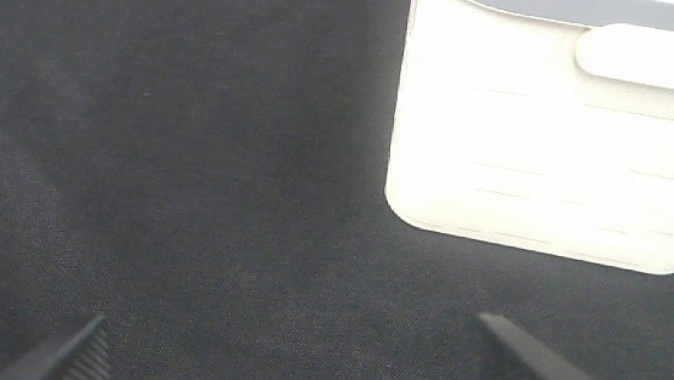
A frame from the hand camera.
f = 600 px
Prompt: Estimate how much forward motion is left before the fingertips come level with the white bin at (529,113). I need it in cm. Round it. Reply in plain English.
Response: The remaining forward travel before the fingers are even with the white bin at (529,113) is 23 cm.

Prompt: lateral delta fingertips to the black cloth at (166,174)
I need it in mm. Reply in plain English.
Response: For the fingers to line up with the black cloth at (166,174), the hand should shift 85 mm to the left.

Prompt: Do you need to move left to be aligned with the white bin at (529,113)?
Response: no

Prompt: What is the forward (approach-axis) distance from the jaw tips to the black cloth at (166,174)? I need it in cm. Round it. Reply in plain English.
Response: The approach depth from the fingertips to the black cloth at (166,174) is about 35 cm.

